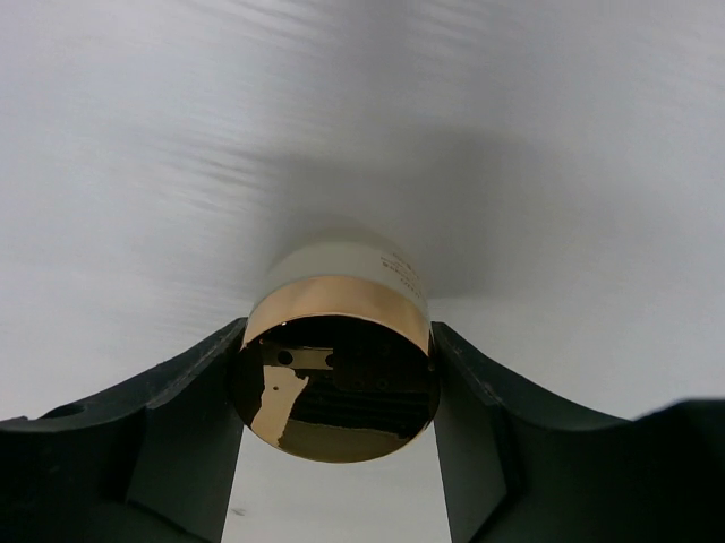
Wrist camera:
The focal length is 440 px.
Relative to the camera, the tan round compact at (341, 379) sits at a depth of 116 mm.
